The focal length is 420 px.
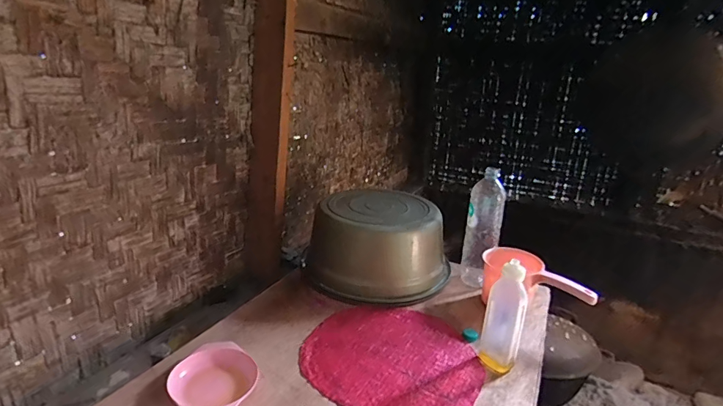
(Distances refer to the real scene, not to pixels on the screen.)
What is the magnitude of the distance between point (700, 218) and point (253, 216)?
204.8 centimetres

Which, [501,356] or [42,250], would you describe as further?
[501,356]

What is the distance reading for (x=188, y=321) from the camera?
41.47 inches

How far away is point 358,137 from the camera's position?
1.674 meters

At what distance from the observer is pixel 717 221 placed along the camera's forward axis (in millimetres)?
1935

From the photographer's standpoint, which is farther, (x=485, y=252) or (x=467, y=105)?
(x=467, y=105)

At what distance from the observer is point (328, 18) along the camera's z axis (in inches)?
50.21

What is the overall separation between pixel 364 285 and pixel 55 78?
29.28 inches

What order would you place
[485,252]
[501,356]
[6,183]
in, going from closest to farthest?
[6,183] < [501,356] < [485,252]

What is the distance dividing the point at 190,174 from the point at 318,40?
1.899 ft

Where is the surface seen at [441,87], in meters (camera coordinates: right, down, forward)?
(0.424, -0.609, 2.230)

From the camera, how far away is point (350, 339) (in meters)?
0.900

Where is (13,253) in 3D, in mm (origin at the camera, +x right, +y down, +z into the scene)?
(-578, 85, 703)

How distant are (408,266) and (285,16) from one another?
0.675 m

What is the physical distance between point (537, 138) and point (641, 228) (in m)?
0.638

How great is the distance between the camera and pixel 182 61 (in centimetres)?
88.7

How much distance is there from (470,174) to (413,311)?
149.2 centimetres

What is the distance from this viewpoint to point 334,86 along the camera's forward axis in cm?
143.6

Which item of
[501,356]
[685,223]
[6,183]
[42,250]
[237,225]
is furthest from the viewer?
[685,223]

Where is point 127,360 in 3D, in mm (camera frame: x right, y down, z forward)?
(-523, 351, 943)

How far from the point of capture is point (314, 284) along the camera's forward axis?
3.566 feet

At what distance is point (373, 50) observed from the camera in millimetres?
1634

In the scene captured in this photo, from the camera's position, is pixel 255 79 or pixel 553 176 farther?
pixel 553 176
